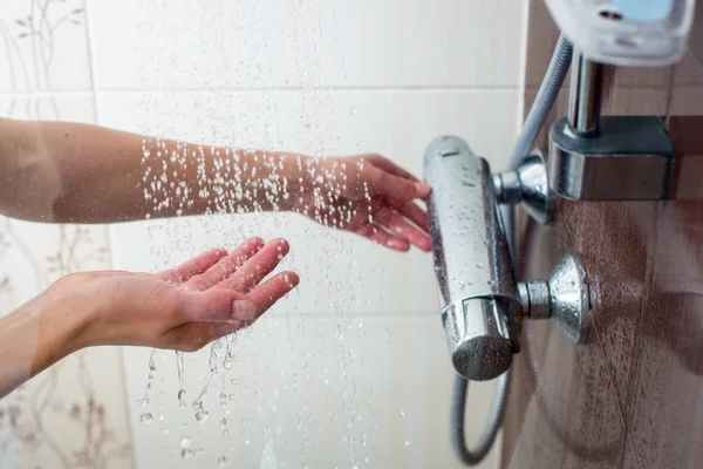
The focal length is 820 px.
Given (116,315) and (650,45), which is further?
(116,315)

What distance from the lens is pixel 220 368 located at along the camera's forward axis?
74 cm

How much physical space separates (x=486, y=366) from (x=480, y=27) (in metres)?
0.35

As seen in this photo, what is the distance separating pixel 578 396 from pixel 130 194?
1.33ft

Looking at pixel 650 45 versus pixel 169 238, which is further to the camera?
pixel 169 238

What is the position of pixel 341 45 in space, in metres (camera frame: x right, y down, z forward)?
(-0.01, -0.18, 0.78)

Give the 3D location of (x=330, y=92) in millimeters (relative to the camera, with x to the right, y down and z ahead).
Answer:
(-20, -138, 796)

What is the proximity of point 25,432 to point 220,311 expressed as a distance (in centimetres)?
28

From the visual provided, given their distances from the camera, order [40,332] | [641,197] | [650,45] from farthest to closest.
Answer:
[40,332]
[641,197]
[650,45]

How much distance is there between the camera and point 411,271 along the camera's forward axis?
0.81m

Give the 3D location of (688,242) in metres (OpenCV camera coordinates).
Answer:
(0.16, 0.00, 0.40)

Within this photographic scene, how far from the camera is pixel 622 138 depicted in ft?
1.34

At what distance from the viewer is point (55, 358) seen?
2.15 feet

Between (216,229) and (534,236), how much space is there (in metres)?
0.28

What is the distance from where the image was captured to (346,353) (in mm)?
830

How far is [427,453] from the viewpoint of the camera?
87 centimetres

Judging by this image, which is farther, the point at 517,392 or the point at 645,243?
the point at 517,392

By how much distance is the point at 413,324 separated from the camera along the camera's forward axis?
0.86 metres

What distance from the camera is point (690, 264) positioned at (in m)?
0.40

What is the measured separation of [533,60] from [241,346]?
37cm

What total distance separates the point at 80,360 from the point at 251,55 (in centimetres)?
32

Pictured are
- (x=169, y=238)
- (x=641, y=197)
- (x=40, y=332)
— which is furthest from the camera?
(x=169, y=238)

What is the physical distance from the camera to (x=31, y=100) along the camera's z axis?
74 centimetres
